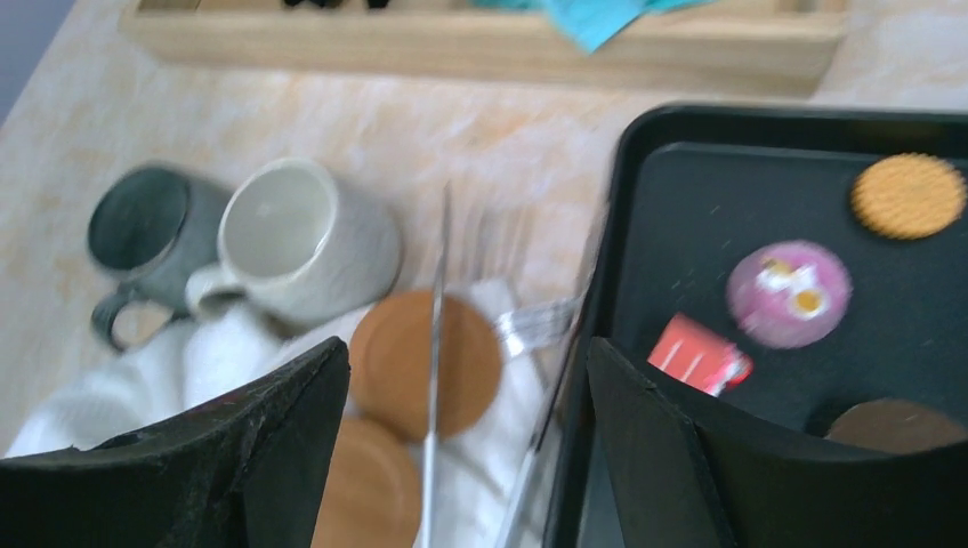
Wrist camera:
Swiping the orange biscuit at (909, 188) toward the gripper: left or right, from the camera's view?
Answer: left
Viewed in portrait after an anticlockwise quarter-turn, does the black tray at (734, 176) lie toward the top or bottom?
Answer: top
